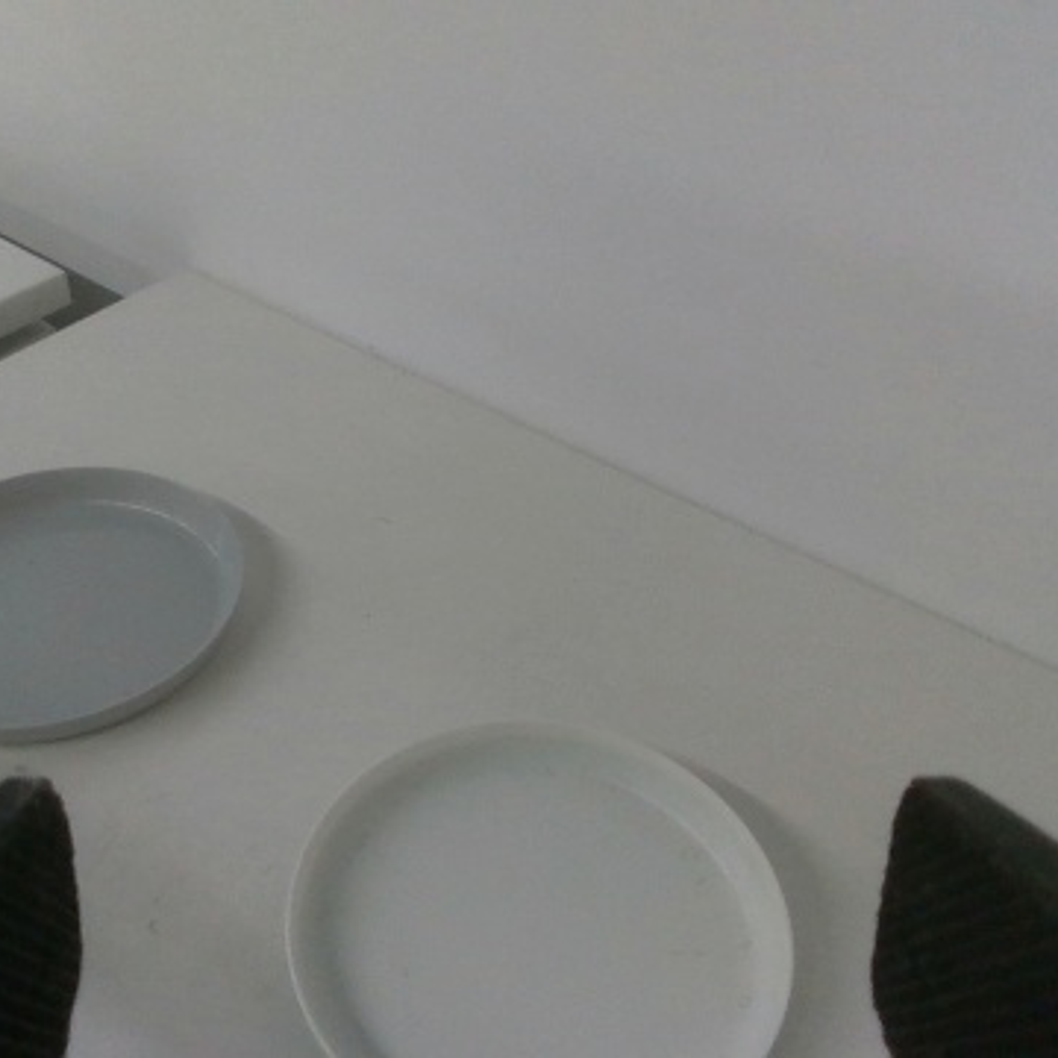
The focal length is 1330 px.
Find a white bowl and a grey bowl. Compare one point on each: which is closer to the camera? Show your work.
White bowl: at (542, 900), depth ≈ 52.9 cm
Grey bowl: at (51, 601), depth ≈ 65.8 cm
Comparison: 52.9 < 65.8
Answer: white bowl
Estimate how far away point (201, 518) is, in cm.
69.3
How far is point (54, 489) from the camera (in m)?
0.711
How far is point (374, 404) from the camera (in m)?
0.785
